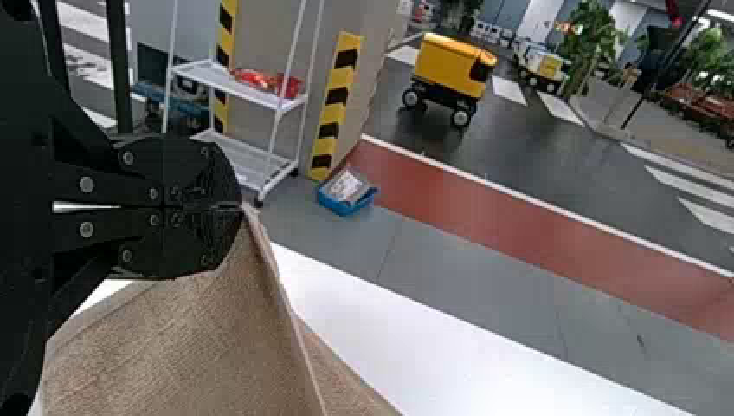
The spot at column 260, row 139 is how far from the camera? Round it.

211 cm

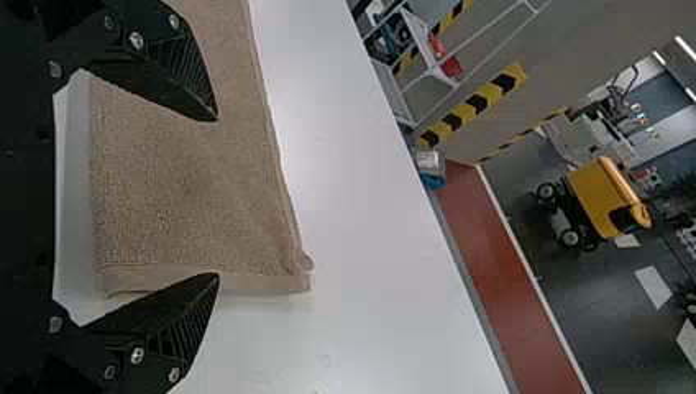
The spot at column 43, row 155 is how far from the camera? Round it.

10 cm

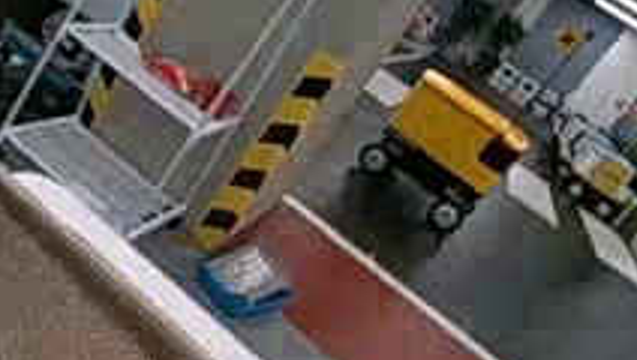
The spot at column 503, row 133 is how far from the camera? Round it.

392 cm

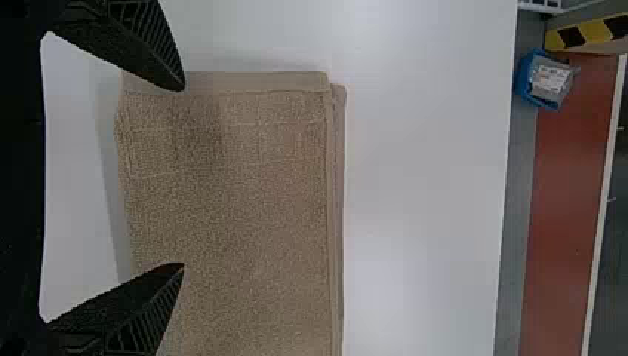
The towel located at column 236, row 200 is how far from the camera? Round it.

25 cm

